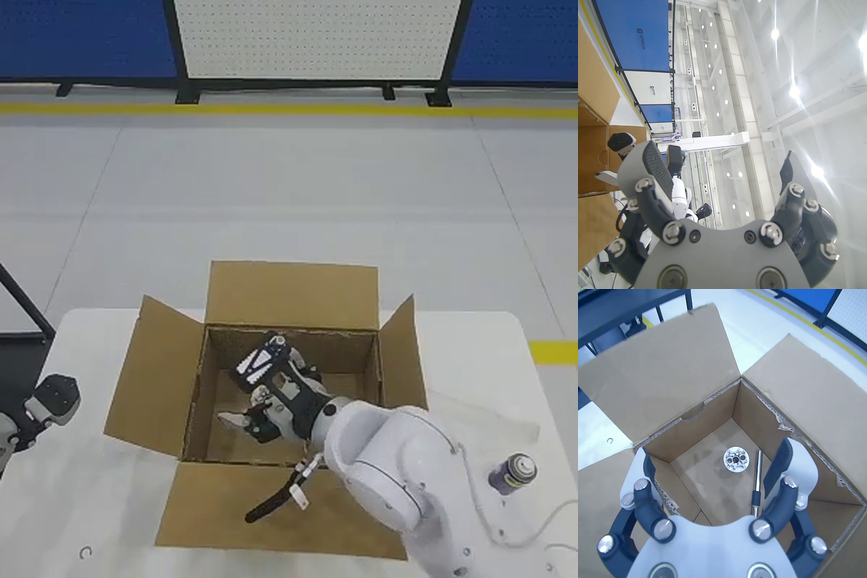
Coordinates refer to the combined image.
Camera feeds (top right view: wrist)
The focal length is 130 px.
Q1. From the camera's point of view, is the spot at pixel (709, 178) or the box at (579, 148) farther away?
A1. The spot at pixel (709, 178)

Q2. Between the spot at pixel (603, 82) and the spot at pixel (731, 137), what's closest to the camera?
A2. The spot at pixel (603, 82)

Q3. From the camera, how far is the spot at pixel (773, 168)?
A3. 5.32 metres

